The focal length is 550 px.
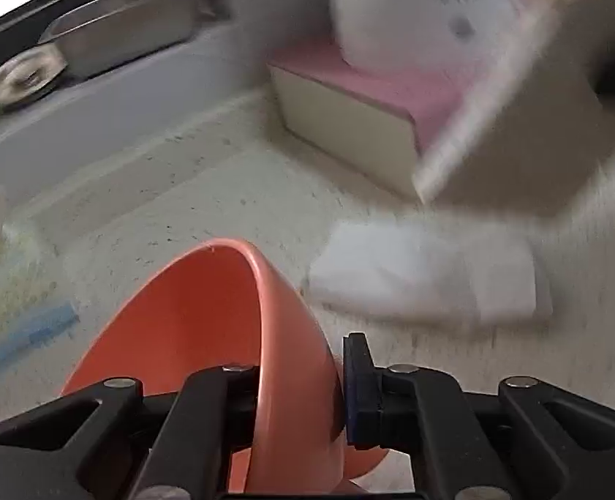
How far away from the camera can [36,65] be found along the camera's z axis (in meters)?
0.392

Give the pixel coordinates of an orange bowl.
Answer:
(200,313)

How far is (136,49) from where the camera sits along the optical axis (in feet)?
1.255

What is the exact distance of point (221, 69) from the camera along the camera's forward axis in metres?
0.412

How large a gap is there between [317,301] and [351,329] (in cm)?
2.7

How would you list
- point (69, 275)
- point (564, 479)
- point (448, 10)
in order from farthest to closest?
point (69, 275) → point (448, 10) → point (564, 479)

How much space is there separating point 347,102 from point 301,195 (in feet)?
0.228

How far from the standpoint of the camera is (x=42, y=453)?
6.9 centimetres

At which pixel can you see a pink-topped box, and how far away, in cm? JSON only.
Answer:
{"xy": [361, 94], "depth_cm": 32.1}

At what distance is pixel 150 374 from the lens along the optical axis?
0.601 ft

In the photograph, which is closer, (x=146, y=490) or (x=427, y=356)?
(x=146, y=490)

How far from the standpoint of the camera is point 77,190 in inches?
15.19

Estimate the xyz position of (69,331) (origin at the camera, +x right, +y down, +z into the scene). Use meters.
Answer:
(-0.151, 0.054, 0.323)

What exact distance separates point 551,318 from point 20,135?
36.3 cm

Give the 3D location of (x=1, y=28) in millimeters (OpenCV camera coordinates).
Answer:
(-305, -211, 448)

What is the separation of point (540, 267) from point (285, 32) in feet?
0.946

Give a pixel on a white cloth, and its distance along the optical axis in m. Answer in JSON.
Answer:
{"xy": [427, 273], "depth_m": 0.257}

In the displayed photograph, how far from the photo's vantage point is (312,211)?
35.0 centimetres

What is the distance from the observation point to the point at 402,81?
317 mm

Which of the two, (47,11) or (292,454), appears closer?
(292,454)
